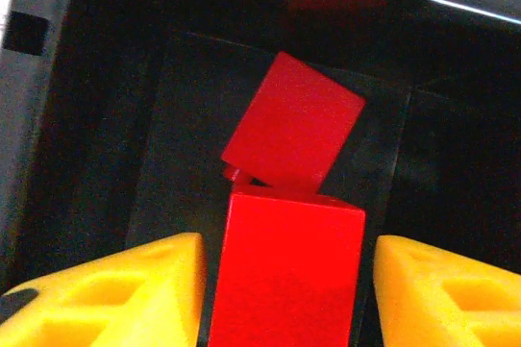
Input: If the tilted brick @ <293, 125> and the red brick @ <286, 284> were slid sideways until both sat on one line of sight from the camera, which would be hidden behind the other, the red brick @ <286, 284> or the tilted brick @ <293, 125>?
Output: the tilted brick
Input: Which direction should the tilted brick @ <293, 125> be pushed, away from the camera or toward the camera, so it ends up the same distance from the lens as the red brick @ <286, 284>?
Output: toward the camera
